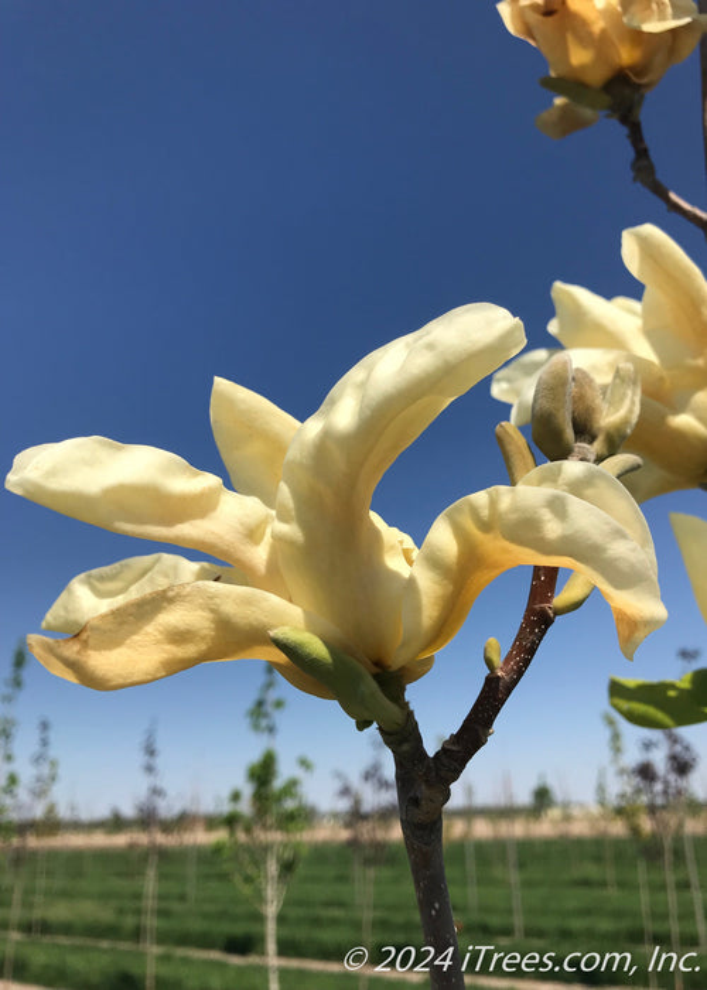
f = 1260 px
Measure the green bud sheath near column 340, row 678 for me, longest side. It's about 0.033 m long.
